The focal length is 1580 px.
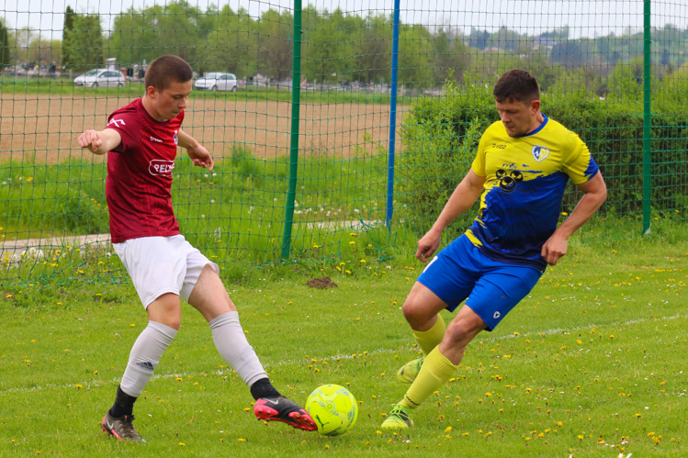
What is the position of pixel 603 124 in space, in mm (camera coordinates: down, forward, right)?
(-1437, 21724, 3567)

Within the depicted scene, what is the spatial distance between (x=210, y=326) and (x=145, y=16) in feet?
30.9

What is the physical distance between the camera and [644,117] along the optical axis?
21.5 m

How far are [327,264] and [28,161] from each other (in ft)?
42.6

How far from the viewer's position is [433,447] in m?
8.13

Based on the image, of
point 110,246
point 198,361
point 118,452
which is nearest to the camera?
point 118,452

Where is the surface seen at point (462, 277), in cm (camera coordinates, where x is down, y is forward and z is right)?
(29, 929, 70)

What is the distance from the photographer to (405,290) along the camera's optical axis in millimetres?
16187

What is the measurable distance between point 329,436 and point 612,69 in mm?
14720

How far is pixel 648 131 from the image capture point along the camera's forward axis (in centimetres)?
2151

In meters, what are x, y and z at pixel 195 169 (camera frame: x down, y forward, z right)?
(-1.04, 27.51, -2.59)

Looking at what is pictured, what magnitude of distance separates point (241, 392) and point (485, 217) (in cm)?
203

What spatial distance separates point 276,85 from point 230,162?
7.79 metres

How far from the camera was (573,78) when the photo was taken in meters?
21.7

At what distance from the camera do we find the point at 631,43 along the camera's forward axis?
861 inches

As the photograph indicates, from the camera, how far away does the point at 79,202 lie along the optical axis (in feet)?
61.0

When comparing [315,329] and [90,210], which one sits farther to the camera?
[90,210]

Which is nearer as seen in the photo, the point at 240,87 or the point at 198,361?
the point at 198,361

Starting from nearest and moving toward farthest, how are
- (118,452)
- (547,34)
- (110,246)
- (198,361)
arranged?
(118,452) → (198,361) → (110,246) → (547,34)

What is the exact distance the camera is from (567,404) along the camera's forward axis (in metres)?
9.40

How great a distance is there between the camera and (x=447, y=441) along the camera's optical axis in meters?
8.28

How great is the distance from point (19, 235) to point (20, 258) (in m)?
4.13

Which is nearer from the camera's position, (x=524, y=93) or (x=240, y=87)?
(x=524, y=93)
